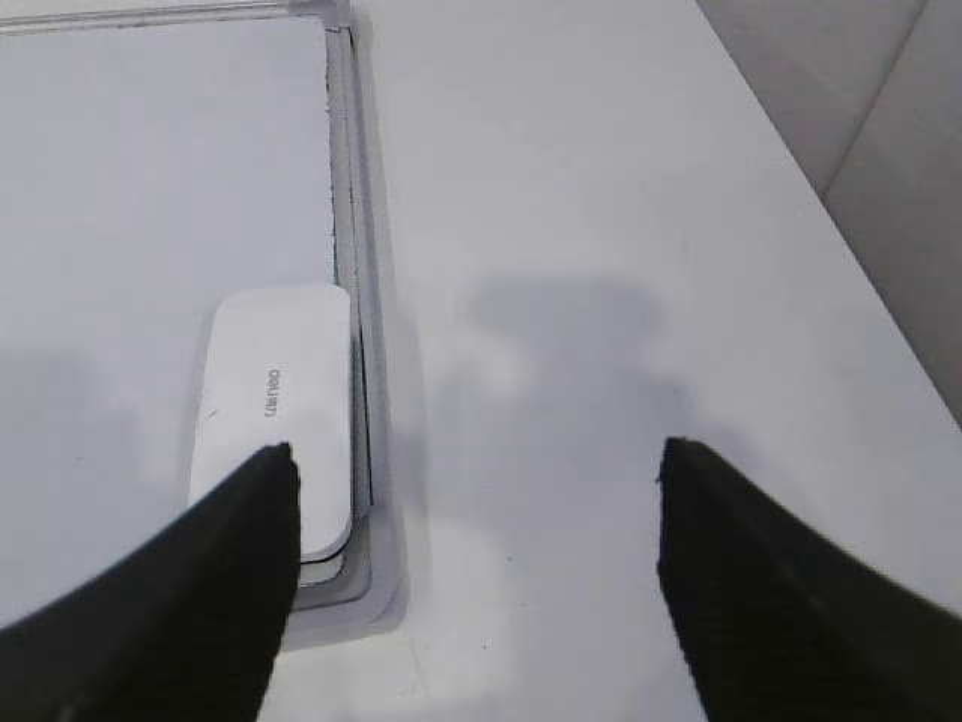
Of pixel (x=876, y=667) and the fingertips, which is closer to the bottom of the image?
Pixel (x=876, y=667) is nearer the bottom of the image than the fingertips.

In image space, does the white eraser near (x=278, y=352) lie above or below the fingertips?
The white eraser near (x=278, y=352) appears above the fingertips in the image.

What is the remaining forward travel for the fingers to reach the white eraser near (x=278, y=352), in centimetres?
19.1 cm along the approach axis.

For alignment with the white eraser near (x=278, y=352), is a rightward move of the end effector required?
nope

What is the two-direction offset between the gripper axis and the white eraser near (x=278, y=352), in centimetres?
It's 8.3 cm left and 6.7 cm down in the gripper's frame.

